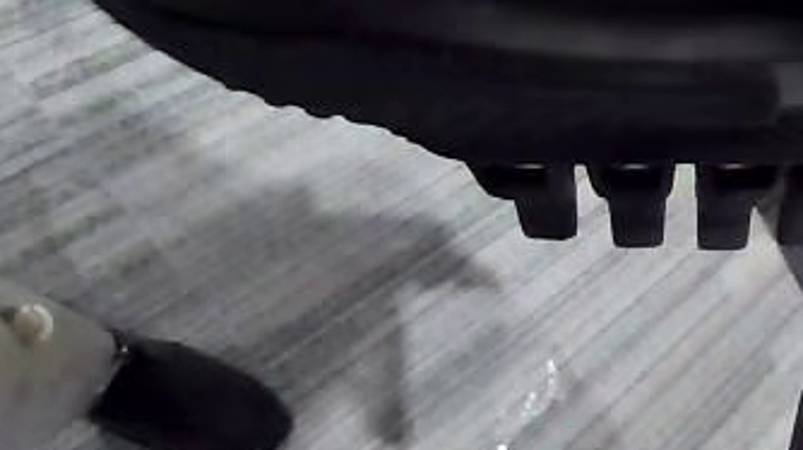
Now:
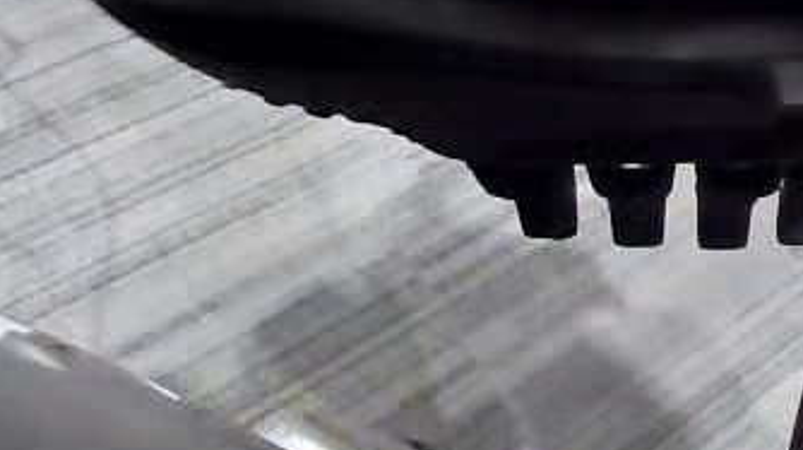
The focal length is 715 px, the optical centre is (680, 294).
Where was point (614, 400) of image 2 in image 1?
[299, 246]
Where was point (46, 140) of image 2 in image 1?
out of view
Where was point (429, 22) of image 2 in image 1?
on the gripper
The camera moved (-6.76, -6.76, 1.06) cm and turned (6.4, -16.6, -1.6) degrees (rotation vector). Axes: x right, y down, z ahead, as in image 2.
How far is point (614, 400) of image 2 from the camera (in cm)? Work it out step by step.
In image 1: (299, 246)
Lens distortion: small
Corrected for the turn = (299, 246) rotated by (-6.4, 16.6, 1.6) degrees = (536, 320)
Disparity in y = 320 - 400 = -80 px
Pixels from centre = 320 - 294 = 26 px
Depth = (focal length · move down - pixels from centre · move ahead) / disparity = (715 · (-6.76) - 26 · 1.06) / (-80) = (-4833.4 - 27.56) / (-80) = -4860.96 / (-80) = 60.8 cm
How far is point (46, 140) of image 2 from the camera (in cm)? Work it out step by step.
In image 1: out of view, so can't triangulate
Estimated depth ≈ 52.5 cm
